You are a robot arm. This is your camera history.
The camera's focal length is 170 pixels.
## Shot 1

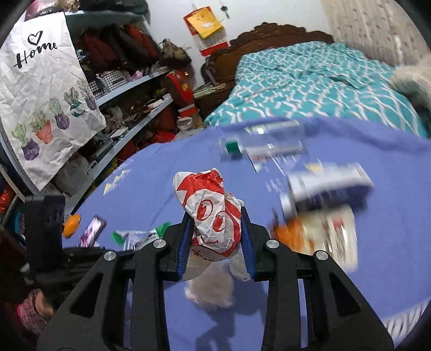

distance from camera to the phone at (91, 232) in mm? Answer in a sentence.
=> In camera coordinates, the phone at (91, 232) has a depth of 342 mm.
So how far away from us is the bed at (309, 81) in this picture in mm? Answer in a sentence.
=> In this image, the depth of the bed at (309, 81) is roughly 722 mm.
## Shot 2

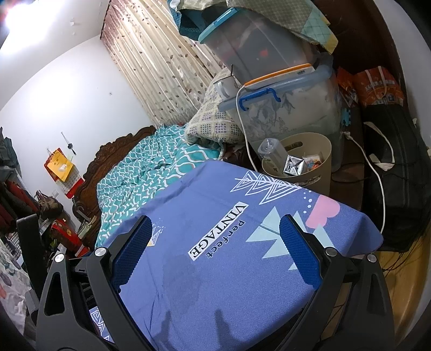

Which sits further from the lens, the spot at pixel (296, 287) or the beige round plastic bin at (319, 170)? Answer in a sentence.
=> Seen from the camera, of the beige round plastic bin at (319, 170) and the spot at pixel (296, 287) the further one is the beige round plastic bin at (319, 170).
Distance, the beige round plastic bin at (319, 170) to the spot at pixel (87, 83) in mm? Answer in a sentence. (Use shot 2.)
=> The estimated distance from the spot at pixel (87, 83) to the beige round plastic bin at (319, 170) is 2977 mm.
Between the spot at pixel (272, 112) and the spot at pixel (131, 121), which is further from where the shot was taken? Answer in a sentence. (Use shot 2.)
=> Seen from the camera, of the spot at pixel (131, 121) and the spot at pixel (272, 112) the further one is the spot at pixel (131, 121).
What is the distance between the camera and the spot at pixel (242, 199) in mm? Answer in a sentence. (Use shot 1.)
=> Relative to the camera, the spot at pixel (242, 199) sits at a depth of 281 mm.
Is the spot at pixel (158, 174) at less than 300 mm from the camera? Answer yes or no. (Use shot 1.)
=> no
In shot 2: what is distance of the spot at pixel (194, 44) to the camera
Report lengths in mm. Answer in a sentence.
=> Relative to the camera, the spot at pixel (194, 44) sits at a depth of 1094 mm.
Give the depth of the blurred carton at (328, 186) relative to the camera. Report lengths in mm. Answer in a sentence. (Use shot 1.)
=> The distance between the lens and the blurred carton at (328, 186) is 174 mm.
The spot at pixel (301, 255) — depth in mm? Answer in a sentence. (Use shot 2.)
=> Measured from the camera, the spot at pixel (301, 255) is 77 mm away.
